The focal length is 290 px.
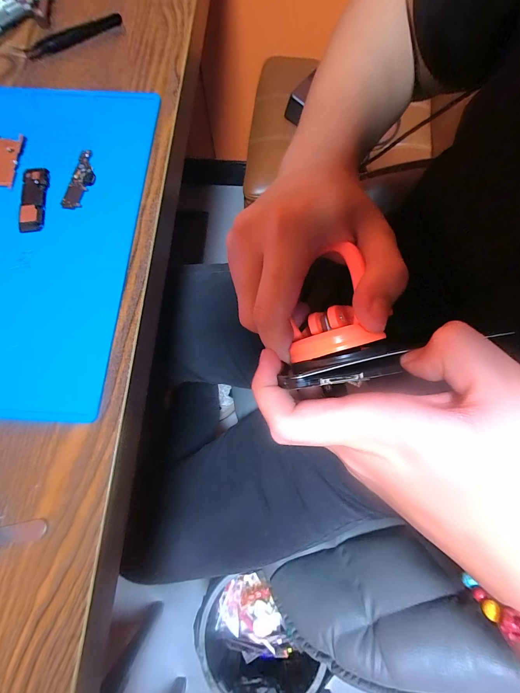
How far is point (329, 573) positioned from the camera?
0.43 meters

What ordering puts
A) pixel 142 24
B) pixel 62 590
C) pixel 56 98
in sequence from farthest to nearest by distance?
pixel 142 24, pixel 56 98, pixel 62 590

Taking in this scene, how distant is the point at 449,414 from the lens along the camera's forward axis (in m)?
0.12

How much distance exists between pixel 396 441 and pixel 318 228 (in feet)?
0.35

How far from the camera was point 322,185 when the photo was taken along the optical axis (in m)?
0.16

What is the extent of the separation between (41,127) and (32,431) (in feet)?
0.95

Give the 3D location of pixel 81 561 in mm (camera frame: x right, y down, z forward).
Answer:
(-118, 142, 192)

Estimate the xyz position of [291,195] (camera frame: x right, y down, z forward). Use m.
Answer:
(0.016, -0.079, 0.152)

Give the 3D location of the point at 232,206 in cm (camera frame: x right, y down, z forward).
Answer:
(-11.4, -58.9, 122.8)

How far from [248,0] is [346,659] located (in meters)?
1.11

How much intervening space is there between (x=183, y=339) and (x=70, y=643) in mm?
299

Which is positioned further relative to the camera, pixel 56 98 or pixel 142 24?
pixel 142 24

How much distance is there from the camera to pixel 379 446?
128 millimetres

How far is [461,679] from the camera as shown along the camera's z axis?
12.22 inches

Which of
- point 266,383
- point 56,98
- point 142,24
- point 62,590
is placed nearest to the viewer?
point 266,383

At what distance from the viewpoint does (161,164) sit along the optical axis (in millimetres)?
277

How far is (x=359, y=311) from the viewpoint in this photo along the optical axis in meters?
0.14

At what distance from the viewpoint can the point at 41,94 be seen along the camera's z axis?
29.5cm

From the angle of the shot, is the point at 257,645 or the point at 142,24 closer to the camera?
the point at 142,24

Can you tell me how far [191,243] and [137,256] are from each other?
1.08 m

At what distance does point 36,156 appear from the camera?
275 mm

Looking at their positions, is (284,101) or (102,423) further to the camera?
(284,101)

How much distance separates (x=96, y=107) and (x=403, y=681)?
69.4 cm
